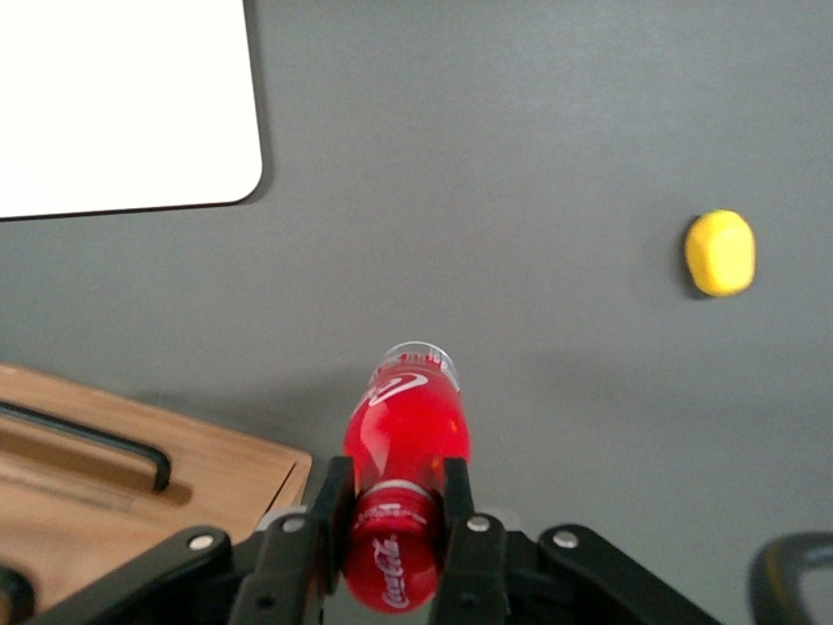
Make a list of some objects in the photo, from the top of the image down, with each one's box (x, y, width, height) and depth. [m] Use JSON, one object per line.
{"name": "white board", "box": [0, 0, 262, 217], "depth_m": 0.463}
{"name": "yellow block", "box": [685, 210, 71, 87], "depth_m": 0.453}
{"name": "wooden box", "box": [0, 365, 311, 246], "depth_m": 0.348}

